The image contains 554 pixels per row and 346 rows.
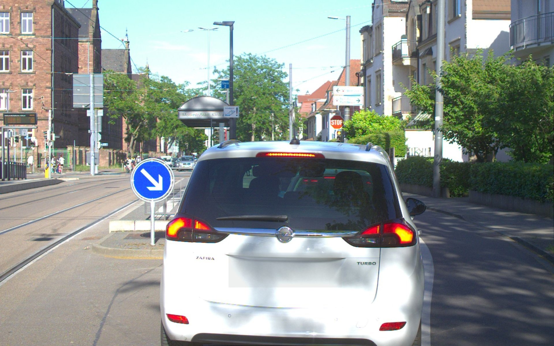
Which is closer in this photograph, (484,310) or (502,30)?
(484,310)

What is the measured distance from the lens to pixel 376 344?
6.16 m

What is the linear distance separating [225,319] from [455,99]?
29558mm

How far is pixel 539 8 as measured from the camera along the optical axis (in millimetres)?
38588

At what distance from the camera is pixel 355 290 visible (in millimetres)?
6213

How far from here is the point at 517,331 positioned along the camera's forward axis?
29.6 ft

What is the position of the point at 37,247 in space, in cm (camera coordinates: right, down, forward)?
(-392, 127, 1627)

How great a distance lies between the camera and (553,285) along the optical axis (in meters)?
12.4

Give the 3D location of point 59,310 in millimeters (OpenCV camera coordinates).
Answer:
(-2136, 1383, 9794)

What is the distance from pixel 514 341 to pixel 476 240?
10271 mm

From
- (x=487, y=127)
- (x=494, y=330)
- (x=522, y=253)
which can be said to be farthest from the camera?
(x=487, y=127)

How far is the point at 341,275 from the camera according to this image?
6.23 metres

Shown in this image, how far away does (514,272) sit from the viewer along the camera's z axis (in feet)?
44.7

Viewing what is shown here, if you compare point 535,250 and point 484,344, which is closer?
point 484,344

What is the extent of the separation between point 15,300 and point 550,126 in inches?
834

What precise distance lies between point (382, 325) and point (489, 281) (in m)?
6.77

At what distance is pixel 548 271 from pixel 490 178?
1583cm

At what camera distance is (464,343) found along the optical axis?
840 centimetres

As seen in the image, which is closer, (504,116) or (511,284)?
(511,284)

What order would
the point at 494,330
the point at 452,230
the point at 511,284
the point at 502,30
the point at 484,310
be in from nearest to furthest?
the point at 494,330, the point at 484,310, the point at 511,284, the point at 452,230, the point at 502,30

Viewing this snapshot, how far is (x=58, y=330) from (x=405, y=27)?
60051 millimetres

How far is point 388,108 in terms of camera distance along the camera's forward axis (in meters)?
68.6

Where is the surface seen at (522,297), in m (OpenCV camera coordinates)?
(2.83, 1.46, 11.31)
